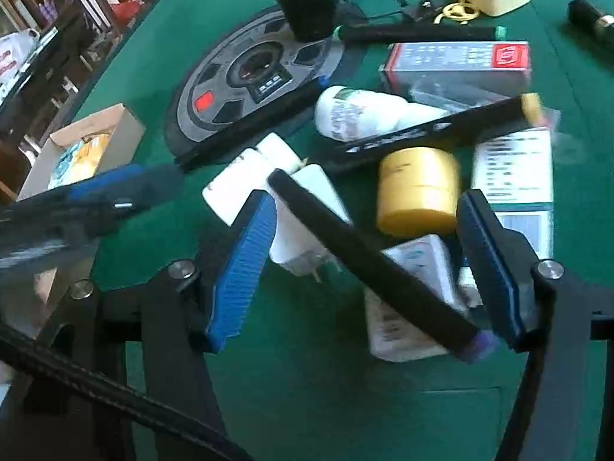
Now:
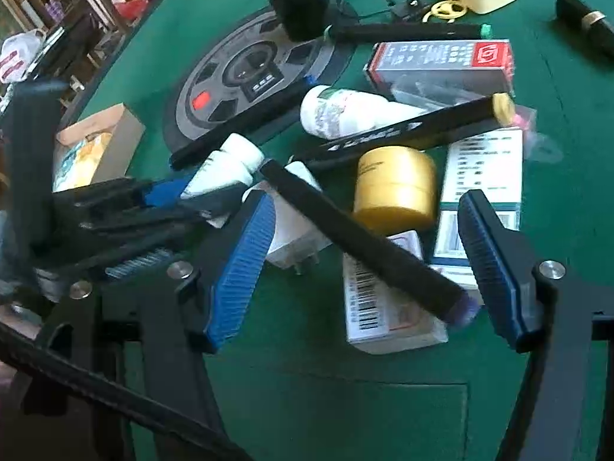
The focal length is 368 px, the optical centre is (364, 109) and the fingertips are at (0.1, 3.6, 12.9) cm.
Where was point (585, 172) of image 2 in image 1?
[608, 173]
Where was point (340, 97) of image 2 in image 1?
[358, 98]
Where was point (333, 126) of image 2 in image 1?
[351, 128]
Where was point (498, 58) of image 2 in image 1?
[518, 59]
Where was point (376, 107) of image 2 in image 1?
[397, 108]
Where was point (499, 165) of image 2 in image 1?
[528, 165]
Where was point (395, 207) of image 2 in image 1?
[422, 209]
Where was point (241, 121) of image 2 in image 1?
[249, 122]
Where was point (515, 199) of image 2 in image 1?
[547, 199]
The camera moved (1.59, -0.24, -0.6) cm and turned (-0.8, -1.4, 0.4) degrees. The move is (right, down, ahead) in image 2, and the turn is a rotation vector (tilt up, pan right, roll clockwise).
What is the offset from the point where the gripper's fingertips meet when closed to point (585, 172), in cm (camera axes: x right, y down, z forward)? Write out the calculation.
Match in image 1: (608, 173)
Lens distortion: too large to triangulate
Depth by eye ≈ 16.1 cm
Right of the camera ≈ 11.3 cm
Down from the camera ≈ 3.2 cm
Offset = (right, down, depth) − fingertips = (11.3, 3.2, 16.1) − (0.1, 3.6, 12.9) = (11.2, -0.4, 3.2) cm
If I closed now, would that point be between the fingertips? no
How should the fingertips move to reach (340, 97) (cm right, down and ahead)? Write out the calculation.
Match in image 1: (358, 98)
Lens distortion: small
With the camera's turn undone = (358, 98) rotated by (0.8, 1.4, -0.4) degrees = (367, 93)
Disparity in x = 367 − 340 = 27 px
Pixels from centre = 367 − 364 = 3 px
Depth = (focal length × move right − pixels from centre × move ahead) ÷ disparity = (368 × 1.59 − 3 × (-0.6)) ÷ 27 = (585.12 − (-1.8)) ÷ 27 = 586.92 ÷ 27 = 21.7 cm
Right of the camera = (x − centre x) × depth ÷ focal length = (340 − 364) × 21.7 ÷ 368 = -1.4 cm
Down from the camera = (y − centre y) × depth ÷ focal length = (97 − 109) × 21.7 ÷ 368 = -0.7 cm
Offset = (right, down, depth) − fingertips = (-1.4, -0.7, 21.7) − (0.1, 3.6, 12.9) = (-1.5, -4.3, 8.8) cm
If I closed now, would that point be between the fingertips? no
